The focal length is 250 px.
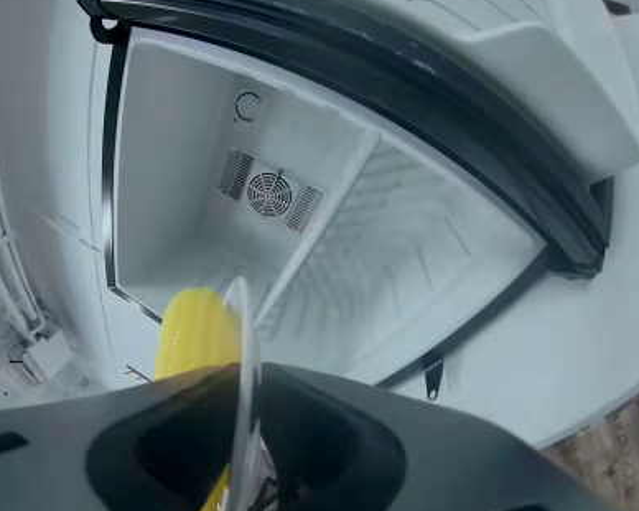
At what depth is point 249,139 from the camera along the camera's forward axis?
1.223 ft

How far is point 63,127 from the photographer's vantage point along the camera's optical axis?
2.506 feet

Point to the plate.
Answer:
(249, 350)

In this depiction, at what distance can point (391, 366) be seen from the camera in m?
0.308

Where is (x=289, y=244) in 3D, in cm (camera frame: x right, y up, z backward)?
(-5.8, 2.0, -47.6)

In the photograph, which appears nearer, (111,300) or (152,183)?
(152,183)

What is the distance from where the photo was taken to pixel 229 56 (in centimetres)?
14.6

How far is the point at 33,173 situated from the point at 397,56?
211.2 centimetres

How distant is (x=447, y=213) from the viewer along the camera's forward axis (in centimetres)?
36.4

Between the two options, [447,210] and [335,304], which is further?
[335,304]

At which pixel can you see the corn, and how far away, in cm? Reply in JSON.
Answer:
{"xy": [191, 320], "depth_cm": 12.9}

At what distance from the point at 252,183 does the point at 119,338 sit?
7.883 ft

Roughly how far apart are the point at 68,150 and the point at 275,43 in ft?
5.133

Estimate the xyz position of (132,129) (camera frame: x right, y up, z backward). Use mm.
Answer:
(-190, 135, -193)

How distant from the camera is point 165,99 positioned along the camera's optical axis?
0.212m

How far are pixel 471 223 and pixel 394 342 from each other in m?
0.178

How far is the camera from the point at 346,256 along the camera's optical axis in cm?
47.2

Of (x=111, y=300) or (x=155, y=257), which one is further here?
(x=111, y=300)

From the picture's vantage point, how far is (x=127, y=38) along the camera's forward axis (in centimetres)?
13.0
